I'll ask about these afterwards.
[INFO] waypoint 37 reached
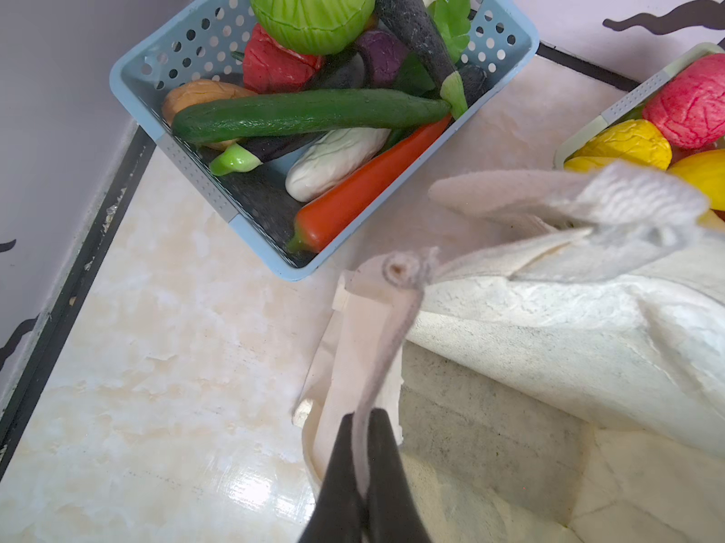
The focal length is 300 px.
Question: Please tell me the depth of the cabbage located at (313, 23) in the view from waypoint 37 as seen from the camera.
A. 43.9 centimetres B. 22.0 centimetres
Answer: B

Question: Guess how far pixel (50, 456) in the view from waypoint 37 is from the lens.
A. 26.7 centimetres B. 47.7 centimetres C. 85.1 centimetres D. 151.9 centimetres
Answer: A

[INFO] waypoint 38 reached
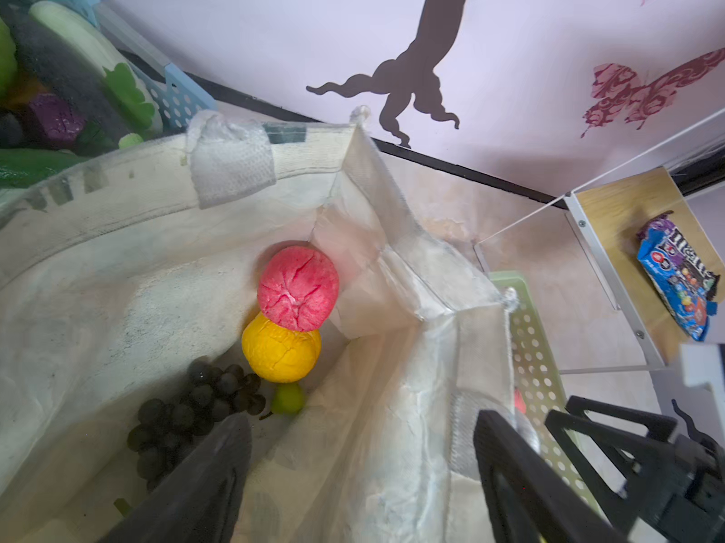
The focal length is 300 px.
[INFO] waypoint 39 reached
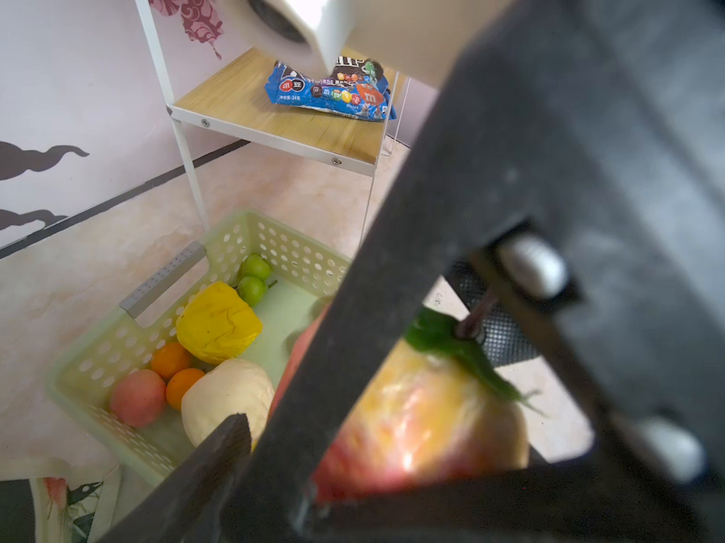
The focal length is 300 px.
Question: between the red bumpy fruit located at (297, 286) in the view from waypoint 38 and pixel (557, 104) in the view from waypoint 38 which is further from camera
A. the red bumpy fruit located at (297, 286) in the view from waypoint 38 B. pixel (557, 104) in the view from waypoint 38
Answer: B

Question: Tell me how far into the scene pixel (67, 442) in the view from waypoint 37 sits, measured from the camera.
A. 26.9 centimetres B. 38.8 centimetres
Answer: A

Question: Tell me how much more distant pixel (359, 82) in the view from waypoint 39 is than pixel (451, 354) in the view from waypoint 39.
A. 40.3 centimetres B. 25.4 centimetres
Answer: B

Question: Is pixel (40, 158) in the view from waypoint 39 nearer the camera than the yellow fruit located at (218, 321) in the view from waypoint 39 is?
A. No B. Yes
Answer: A

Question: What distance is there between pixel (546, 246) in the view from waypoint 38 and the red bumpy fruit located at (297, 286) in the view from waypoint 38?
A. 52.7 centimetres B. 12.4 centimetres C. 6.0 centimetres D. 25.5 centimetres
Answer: A

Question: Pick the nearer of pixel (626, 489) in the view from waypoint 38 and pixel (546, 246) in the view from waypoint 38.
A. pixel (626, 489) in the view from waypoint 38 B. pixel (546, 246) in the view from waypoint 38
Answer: A

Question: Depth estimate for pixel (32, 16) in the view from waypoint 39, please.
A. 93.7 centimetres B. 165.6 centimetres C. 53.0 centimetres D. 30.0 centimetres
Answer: D

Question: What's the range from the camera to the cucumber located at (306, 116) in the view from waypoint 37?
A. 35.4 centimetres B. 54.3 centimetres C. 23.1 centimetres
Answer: C

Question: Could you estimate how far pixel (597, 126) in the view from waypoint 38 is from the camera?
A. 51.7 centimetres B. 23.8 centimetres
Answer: A

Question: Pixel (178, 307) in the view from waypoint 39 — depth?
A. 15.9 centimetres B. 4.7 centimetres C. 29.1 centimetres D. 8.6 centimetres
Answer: C

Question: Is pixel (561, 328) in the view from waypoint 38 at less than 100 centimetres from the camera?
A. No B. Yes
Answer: B

